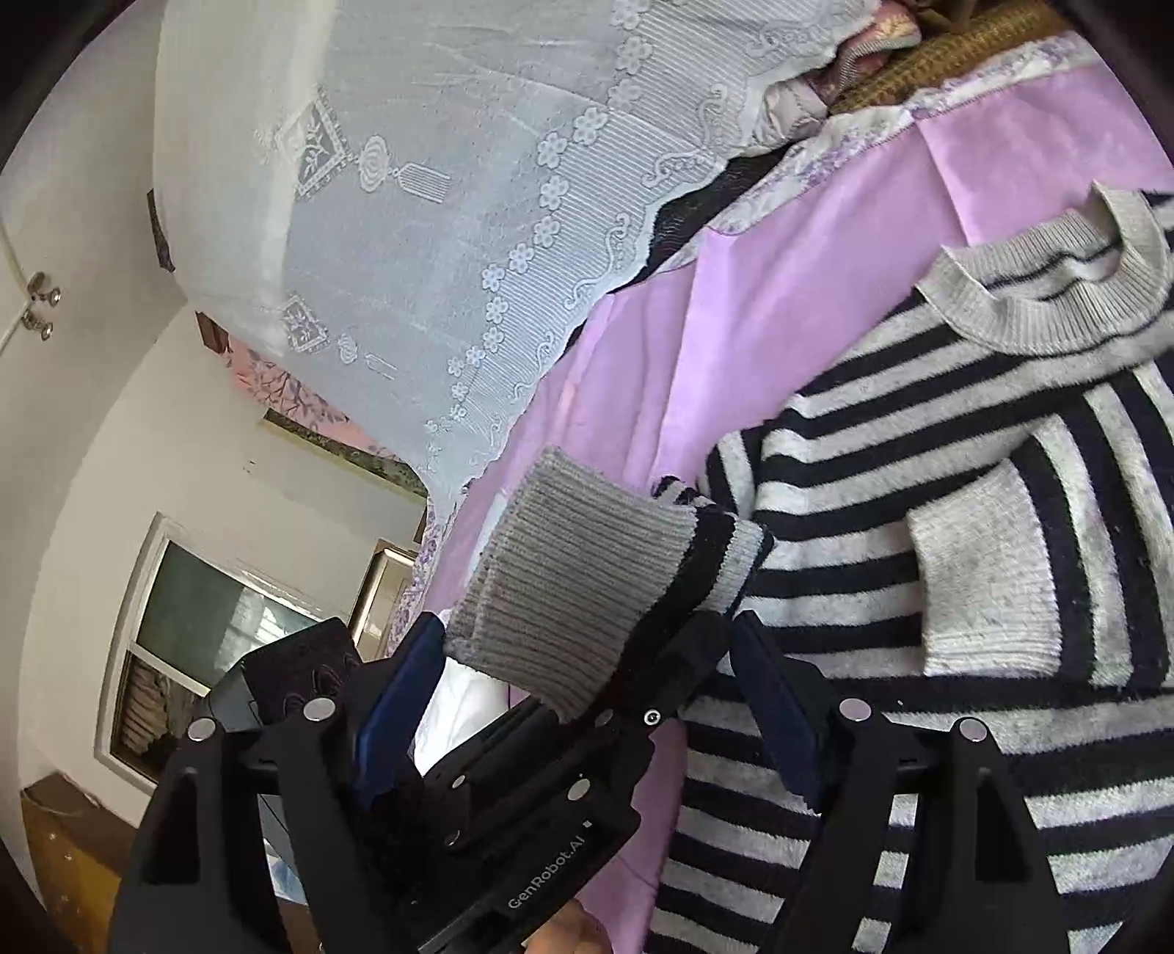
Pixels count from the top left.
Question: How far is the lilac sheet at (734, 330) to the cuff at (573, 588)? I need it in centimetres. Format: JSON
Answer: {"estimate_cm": 28.0}

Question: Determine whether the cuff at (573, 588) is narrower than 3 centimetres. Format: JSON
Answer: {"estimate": false}

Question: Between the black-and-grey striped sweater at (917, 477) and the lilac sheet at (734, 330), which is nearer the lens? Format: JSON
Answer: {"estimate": "black-and-grey striped sweater"}

